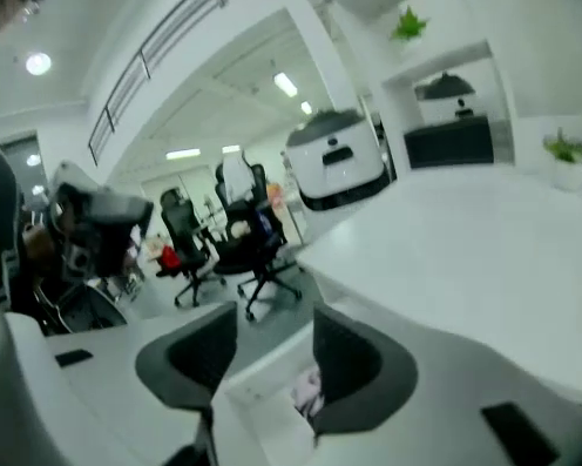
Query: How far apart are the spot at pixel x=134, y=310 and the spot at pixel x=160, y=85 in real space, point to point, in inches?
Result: It comes to 126.7 in.
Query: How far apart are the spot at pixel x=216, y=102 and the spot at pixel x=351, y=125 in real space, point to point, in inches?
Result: It comes to 117.4 in.
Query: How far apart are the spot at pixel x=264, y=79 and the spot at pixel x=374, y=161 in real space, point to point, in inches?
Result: It comes to 118.7 in.
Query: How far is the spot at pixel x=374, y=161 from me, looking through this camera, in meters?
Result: I'd estimate 0.859 m.
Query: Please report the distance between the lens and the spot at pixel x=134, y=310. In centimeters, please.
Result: Maybe 196.3 cm.
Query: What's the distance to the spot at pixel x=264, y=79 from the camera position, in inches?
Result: Looks like 98.2 in.
